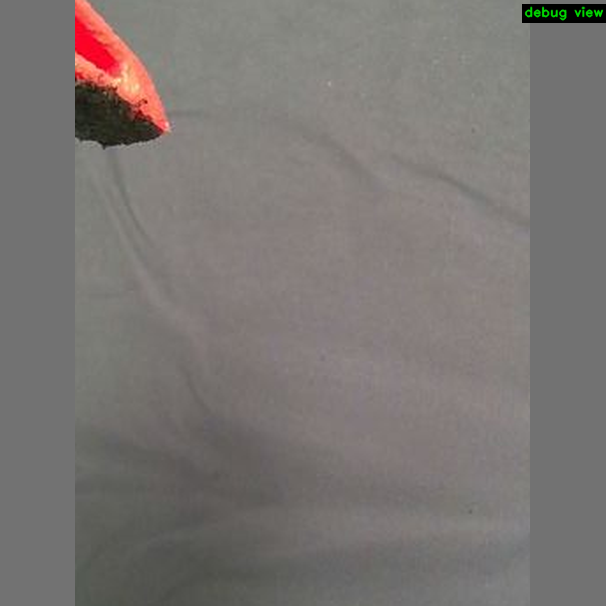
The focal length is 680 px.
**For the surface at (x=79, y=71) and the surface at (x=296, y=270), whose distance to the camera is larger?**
the surface at (x=296, y=270)

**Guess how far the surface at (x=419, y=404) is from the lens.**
26.2 centimeters

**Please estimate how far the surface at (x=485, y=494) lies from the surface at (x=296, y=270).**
11.5 centimeters

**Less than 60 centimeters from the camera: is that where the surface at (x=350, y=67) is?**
yes

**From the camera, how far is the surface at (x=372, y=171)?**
27.4 centimeters

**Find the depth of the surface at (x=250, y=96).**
28.7 centimeters

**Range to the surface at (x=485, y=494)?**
25.4 centimeters

